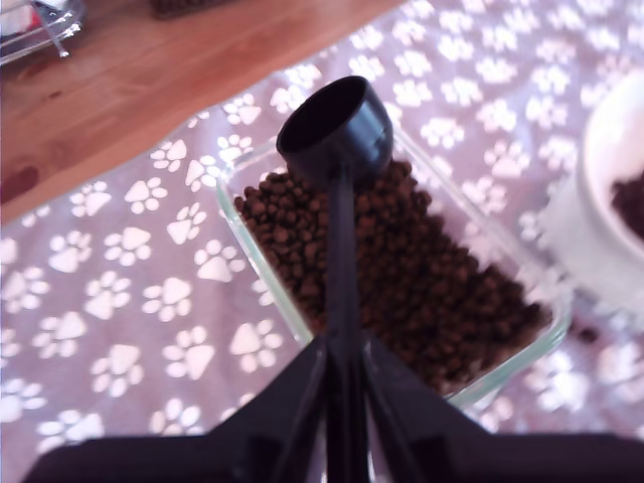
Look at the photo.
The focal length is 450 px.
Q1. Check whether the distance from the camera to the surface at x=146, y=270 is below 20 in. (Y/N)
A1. Y

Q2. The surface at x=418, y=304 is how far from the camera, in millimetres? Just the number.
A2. 243

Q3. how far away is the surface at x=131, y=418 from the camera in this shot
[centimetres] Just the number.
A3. 26.1

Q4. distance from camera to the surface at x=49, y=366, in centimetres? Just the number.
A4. 28.1

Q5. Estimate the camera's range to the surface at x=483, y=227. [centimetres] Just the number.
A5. 23.9

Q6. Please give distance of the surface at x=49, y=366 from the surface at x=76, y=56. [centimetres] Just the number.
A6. 31.8

